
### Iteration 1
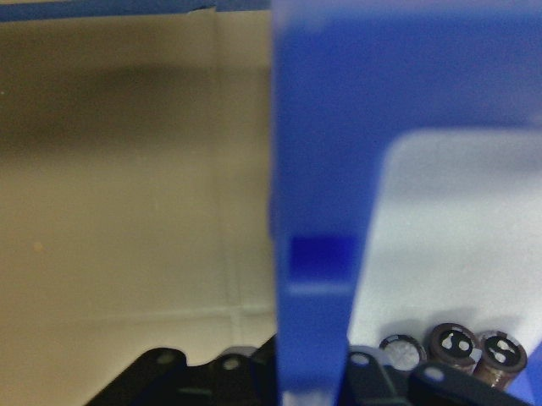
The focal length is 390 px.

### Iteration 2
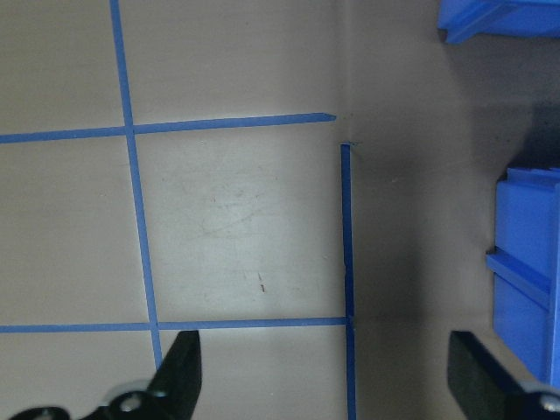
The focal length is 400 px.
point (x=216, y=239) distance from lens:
47.6 cm
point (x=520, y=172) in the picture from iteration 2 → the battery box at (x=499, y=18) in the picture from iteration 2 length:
15.8 cm
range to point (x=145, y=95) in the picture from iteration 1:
27.0 cm
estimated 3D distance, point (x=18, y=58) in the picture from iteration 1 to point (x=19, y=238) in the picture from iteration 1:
13.2 cm
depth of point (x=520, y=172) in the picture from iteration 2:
41.3 cm
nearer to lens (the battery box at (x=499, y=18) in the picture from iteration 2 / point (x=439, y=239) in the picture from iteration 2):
The battery box at (x=499, y=18) in the picture from iteration 2
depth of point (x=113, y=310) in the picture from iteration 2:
50.1 cm
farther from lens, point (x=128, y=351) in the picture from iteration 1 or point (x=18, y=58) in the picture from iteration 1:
Point (x=128, y=351) in the picture from iteration 1
